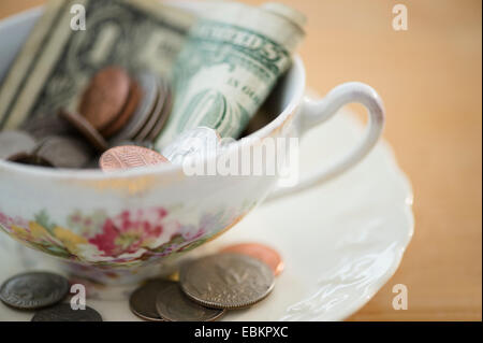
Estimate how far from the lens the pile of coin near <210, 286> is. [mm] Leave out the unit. 230
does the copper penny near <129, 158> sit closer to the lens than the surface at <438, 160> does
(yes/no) Yes
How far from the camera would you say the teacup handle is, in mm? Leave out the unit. 238
